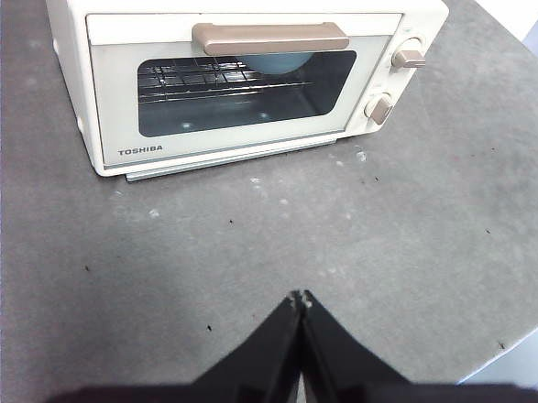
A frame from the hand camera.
does the tool need to go right to center on the blue bowl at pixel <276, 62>
no
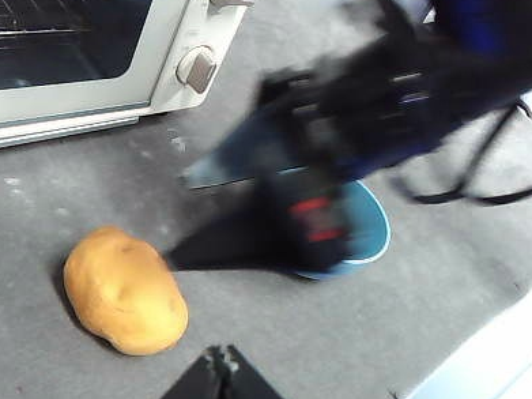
does the tool need to go right to center on the potato at pixel <125, 290>
no
